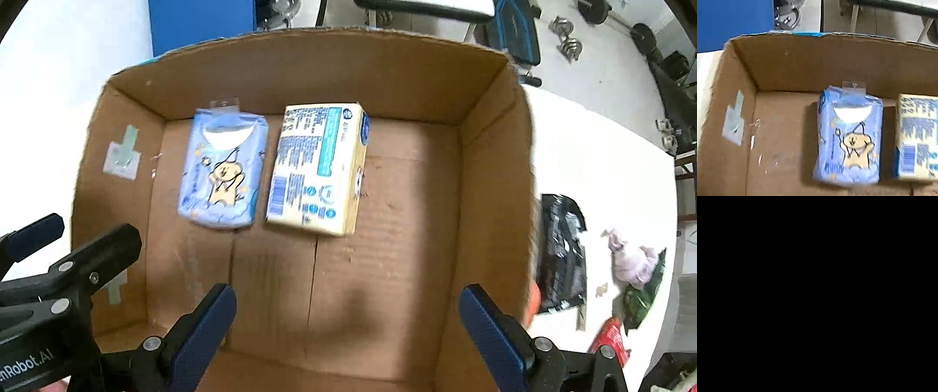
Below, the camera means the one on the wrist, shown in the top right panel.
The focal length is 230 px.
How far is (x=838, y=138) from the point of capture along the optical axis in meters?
0.22

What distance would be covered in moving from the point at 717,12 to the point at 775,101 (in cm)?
44.8

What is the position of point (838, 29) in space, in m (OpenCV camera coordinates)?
(0.105, -0.357, 1.144)

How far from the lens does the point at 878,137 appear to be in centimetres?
23.0

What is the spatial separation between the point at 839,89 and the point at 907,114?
0.243 ft

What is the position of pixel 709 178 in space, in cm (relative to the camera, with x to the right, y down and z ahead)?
(-8.7, 6.1, 15.9)

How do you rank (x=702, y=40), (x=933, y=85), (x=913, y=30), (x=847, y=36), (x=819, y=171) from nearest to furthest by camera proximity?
(x=847, y=36), (x=819, y=171), (x=933, y=85), (x=702, y=40), (x=913, y=30)

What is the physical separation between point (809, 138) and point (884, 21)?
3.699ft

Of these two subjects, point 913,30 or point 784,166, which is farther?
point 913,30

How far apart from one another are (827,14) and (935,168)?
43.60 inches

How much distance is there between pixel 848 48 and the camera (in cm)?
19.4

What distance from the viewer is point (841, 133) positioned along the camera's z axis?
0.737ft

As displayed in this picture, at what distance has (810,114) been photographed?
26.3 centimetres

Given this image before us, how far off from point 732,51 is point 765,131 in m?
0.10

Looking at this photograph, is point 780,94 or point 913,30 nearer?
point 780,94

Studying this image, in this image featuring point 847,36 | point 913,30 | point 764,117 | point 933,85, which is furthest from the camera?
point 913,30

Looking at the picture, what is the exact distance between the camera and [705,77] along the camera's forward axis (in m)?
0.29

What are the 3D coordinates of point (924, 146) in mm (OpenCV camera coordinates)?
(109, 44, 209)

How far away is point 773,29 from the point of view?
611 mm

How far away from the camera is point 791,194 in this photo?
0.23 m

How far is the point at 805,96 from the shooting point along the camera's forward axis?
0.27 meters

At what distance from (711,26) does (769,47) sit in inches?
18.85

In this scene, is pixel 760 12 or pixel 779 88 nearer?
pixel 779 88
